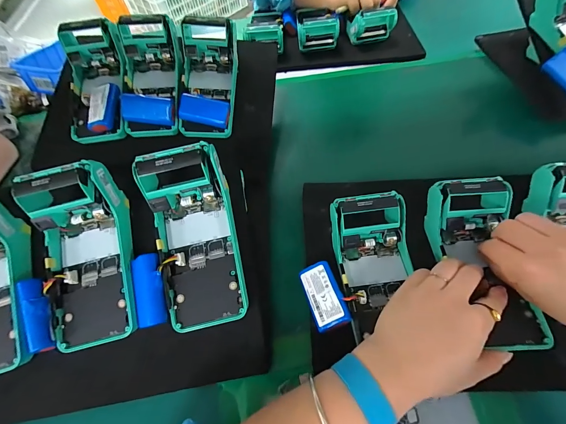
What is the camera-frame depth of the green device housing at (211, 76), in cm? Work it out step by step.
Opposite edges: (210, 16), (206, 138)
Actual span parallel to the image plane ≈ 17.9 cm
Span in the image = √((210 − 206)² + (138 − 16)²) = 122 px
Focal length ≈ 280 px
Depth = focal length × actual span / span in the image = 280 × 17.9 / 122 = 41.1 cm
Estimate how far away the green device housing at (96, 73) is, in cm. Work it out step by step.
Opposite edges: (87, 19), (102, 142)
Actual span parallel to the image plane ≈ 17.9 cm
Span in the image = √((102 − 87)² + (142 − 19)²) = 124 px
Depth = focal length × actual span / span in the image = 280 × 17.9 / 124 = 40.4 cm
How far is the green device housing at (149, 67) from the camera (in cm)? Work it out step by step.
Opposite edges: (148, 14), (154, 136)
Actual span parallel to the image plane ≈ 18.0 cm
Span in the image = √((154 − 148)² + (136 − 14)²) = 122 px
Depth = focal length × actual span / span in the image = 280 × 18.0 / 122 = 41.3 cm
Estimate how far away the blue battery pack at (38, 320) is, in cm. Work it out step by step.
Opposite edges: (28, 278), (44, 351)
Actual span parallel to the image plane ≈ 6.9 cm
Span in the image = √((44 − 28)² + (351 − 278)²) = 75 px
Depth = focal length × actual span / span in the image = 280 × 6.9 / 75 = 25.8 cm
